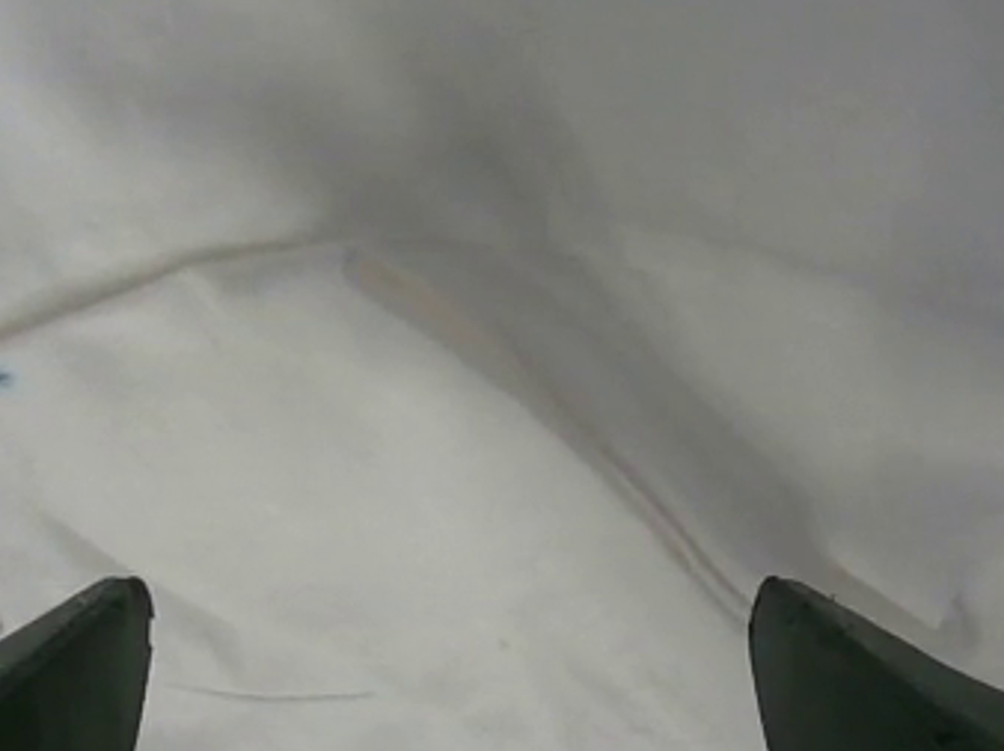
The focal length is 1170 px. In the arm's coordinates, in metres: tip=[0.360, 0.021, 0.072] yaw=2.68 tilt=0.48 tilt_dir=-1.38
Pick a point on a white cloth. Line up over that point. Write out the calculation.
White cloth: pixel (470, 200)
Where the gripper would land: (553, 412)
Offset right in the image ≈ -0.015 m
Offset up in the image ≈ 0.036 m
Image right, in the arm's axes = (cos(yaw), sin(yaw)) = (cos(2.68), sin(2.68)) = (-0.895, 0.445)
Image up, in the arm's axes = (-sin(yaw), cos(yaw)) = (-0.445, -0.895)
Move = offset right × image right + offset up × image up = -0.015 × (-0.895, 0.445) + 0.036 × (-0.445, -0.895) = (-0.003, -0.039) m
New position = tip + move = (0.360, 0.021) + (-0.003, -0.039) = (0.357, -0.018) m
Distance to move = √((-0.003)² + (-0.039)²) = 0.039 m
Lined up already (within 0.02 m)? 0.039 ≥ 0.02, so no
